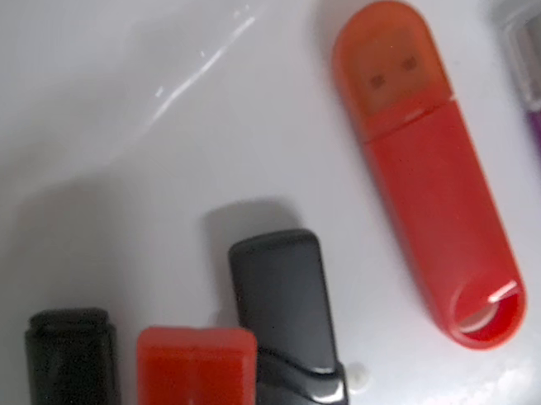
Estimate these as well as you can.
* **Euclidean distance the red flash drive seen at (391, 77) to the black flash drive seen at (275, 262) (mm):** 37
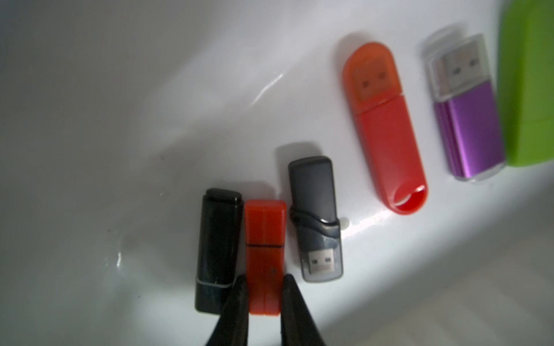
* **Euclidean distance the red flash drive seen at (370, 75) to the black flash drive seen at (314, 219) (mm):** 55
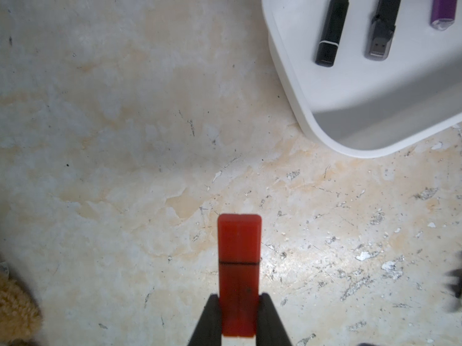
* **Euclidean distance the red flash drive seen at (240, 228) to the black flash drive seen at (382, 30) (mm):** 228
